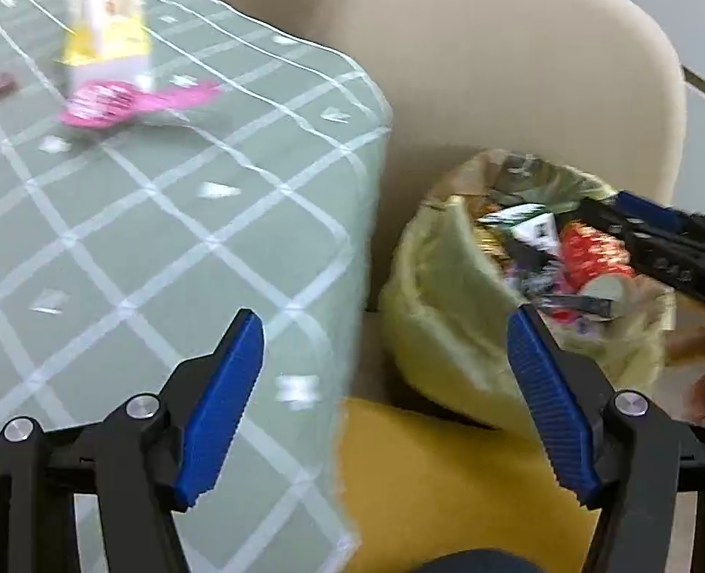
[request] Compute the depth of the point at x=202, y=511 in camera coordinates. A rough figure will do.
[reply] 13 centimeters
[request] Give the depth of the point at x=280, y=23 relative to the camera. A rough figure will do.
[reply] 74 centimeters
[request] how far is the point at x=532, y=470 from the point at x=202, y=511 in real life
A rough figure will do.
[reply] 31 centimeters
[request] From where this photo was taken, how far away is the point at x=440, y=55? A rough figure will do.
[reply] 34 centimeters
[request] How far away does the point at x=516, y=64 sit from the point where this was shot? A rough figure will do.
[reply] 35 centimeters
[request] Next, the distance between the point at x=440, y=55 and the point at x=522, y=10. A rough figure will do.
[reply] 9 centimeters
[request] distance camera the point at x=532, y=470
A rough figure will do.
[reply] 35 centimeters
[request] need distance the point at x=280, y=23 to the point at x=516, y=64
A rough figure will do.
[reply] 57 centimeters
